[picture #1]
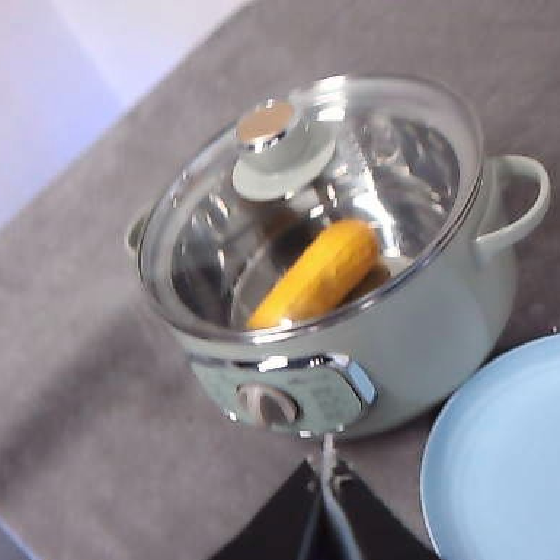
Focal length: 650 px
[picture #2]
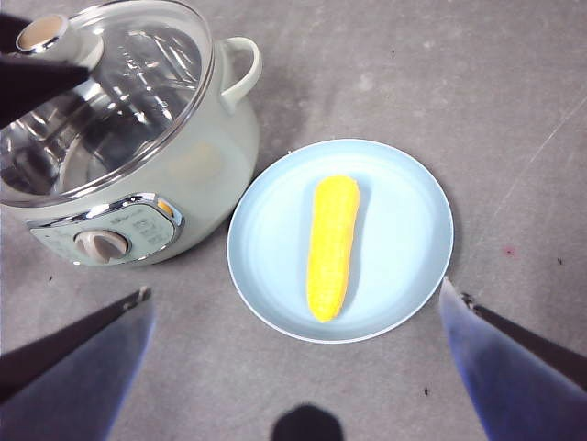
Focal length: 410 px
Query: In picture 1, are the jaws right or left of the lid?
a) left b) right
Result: a)
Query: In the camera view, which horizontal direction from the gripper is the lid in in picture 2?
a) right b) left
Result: b)
